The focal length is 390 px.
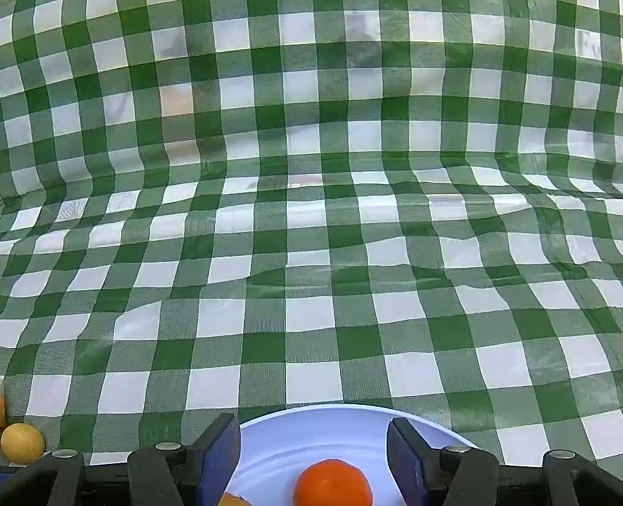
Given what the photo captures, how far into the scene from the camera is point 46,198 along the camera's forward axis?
1.293ft

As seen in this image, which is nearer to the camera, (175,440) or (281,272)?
(175,440)

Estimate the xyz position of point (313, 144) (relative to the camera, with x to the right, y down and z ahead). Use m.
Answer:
(0.002, -0.098, 0.392)

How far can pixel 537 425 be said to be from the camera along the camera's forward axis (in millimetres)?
215

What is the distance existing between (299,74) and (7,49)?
11.16 inches

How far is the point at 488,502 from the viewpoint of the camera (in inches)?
2.73

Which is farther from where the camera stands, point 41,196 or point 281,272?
point 41,196

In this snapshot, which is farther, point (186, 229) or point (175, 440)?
point (186, 229)

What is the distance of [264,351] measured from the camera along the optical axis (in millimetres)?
270

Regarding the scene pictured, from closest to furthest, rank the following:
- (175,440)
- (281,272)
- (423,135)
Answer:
(175,440) < (281,272) < (423,135)

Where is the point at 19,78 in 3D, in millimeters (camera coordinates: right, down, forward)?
(-276, -177, 335)

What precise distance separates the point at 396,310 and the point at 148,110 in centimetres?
27.5

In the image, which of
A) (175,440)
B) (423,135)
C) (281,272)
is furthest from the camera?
(423,135)

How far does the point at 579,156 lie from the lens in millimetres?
389

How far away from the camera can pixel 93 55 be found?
33.6 cm

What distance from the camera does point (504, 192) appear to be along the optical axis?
38.7cm

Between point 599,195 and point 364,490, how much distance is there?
1.270ft

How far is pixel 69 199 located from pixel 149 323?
7.75 inches

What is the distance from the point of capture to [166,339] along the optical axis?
0.28 m

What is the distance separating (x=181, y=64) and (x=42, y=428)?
0.30 metres

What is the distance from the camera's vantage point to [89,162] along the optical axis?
0.38 metres

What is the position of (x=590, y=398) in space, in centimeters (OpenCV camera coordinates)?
(17.4, 8.5, 22.4)

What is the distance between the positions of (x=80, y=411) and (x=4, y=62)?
13.24 inches
